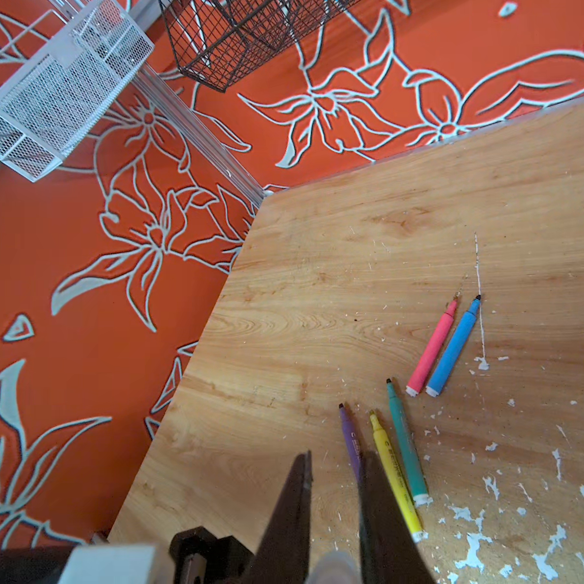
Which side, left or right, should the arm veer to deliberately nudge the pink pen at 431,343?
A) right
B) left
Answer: A) right
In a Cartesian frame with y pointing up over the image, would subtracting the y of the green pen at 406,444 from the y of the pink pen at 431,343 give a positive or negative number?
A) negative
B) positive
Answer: B) positive
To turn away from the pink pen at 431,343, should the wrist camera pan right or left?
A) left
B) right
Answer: A) left
